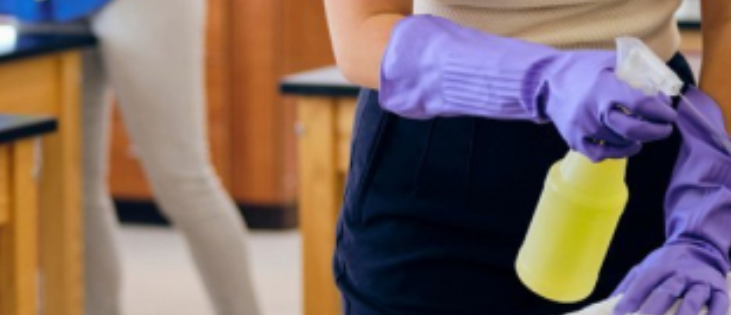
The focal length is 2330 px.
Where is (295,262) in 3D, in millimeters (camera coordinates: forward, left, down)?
(5611, 169, 253)

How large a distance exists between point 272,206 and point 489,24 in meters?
4.09

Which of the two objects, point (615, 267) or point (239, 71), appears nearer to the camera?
point (615, 267)

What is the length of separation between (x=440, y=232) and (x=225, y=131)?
4.09m

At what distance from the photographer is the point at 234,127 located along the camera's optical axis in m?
6.01

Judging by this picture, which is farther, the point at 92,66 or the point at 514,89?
the point at 92,66

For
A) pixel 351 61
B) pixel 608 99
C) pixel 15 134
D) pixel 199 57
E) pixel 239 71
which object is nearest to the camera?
pixel 608 99

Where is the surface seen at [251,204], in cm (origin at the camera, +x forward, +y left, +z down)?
(605, 30, 12)

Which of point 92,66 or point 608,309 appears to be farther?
point 92,66

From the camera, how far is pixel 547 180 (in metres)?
1.73

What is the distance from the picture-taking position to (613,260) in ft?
6.50

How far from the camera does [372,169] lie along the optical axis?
78.3 inches

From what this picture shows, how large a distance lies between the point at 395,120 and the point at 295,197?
4.09 m

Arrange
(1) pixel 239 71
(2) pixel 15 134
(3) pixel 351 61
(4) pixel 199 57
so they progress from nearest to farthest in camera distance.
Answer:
(3) pixel 351 61 → (2) pixel 15 134 → (4) pixel 199 57 → (1) pixel 239 71

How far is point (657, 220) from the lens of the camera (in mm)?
1990

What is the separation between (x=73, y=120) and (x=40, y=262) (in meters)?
0.35

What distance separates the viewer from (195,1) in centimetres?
392

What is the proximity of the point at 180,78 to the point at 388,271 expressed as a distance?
6.48ft

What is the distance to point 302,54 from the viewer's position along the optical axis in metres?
6.01

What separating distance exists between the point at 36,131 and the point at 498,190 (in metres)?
1.19

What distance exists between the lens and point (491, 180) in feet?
6.34

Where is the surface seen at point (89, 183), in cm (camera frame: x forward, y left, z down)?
(401, 47, 4)

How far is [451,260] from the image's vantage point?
76.7 inches
